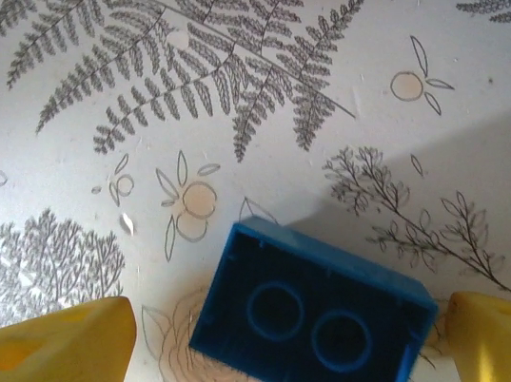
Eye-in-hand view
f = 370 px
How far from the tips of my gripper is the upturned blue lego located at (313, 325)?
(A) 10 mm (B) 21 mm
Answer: A
